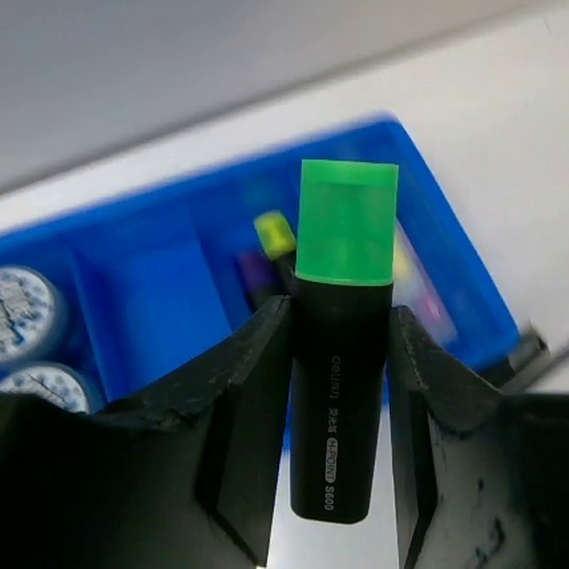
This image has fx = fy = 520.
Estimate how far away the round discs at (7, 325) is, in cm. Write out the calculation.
Real size ≈ 6.5 cm
Endpoints: (7, 266), (7, 367)
Size in the image = 367 - 266 = 101 px
Distance = focal length · real size / size in the image = 520 · 6.5 / 101 = 33.5 cm
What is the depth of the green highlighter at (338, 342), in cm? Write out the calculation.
Real size ≈ 10.0 cm
Endpoints: (328, 522), (350, 162)
Size in the image = √((350 - 328)² + (522 - 162)²) = 361 px
Distance = focal length · real size / size in the image = 520 · 10.0 / 361 = 14.4 cm
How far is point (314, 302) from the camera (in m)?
0.135
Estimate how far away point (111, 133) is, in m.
0.440
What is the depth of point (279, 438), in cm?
11.1
